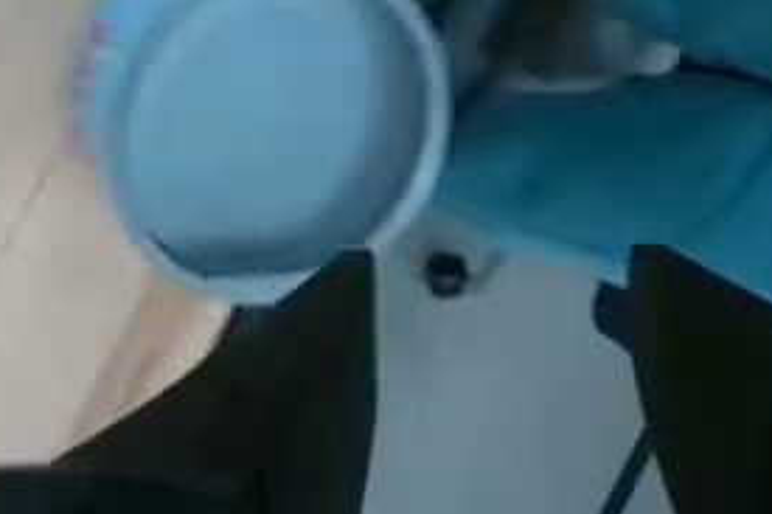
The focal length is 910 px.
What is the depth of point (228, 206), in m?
0.161
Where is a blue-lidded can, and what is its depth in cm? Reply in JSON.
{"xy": [262, 122], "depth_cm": 16.1}
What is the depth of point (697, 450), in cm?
8.6
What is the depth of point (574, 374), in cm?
140.2
